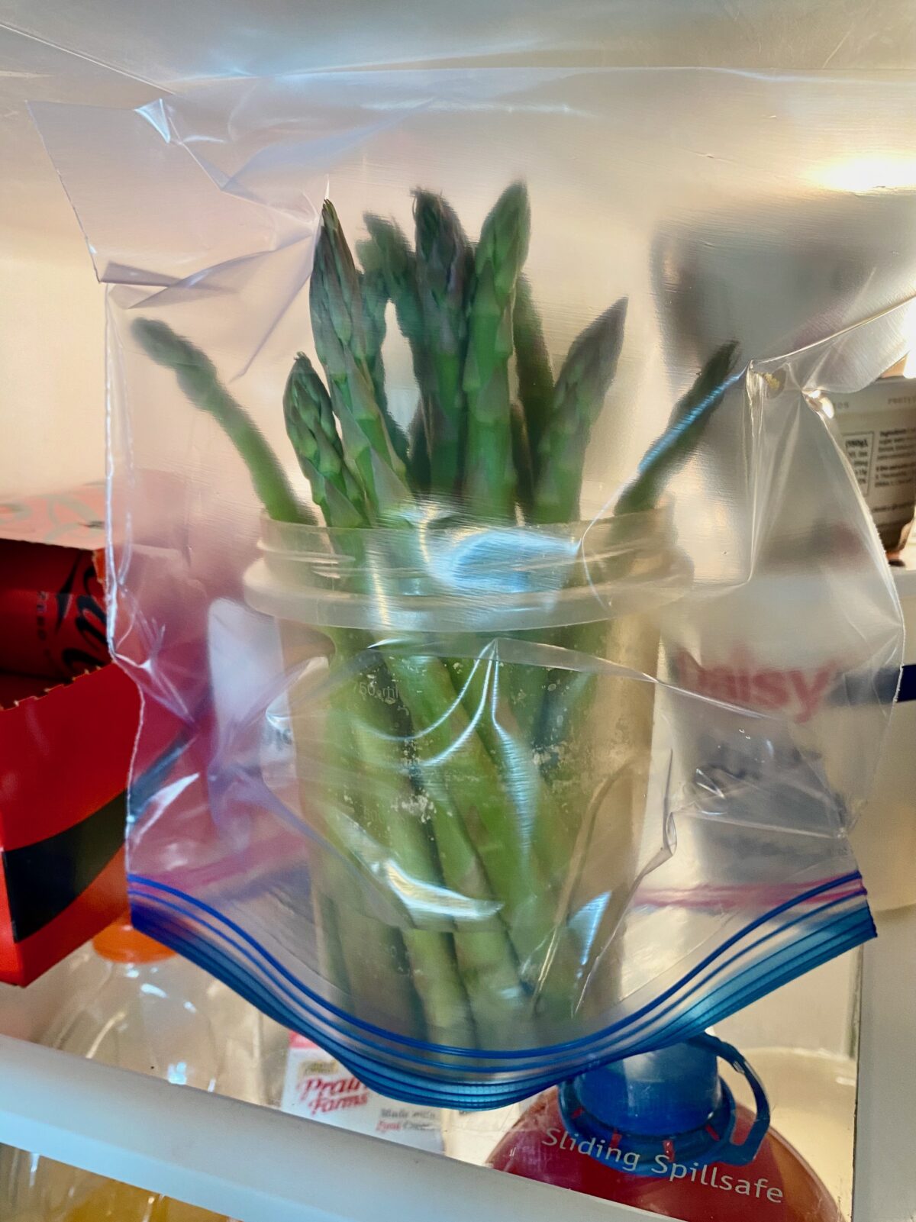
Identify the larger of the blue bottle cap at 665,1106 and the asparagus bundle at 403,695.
asparagus bundle
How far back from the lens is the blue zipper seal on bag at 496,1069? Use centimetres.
31.0
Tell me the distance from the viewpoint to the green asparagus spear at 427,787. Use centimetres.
30.4
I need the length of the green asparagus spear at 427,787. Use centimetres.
15.5
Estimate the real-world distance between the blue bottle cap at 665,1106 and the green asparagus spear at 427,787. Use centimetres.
10.4
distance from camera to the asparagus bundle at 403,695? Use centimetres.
30.4
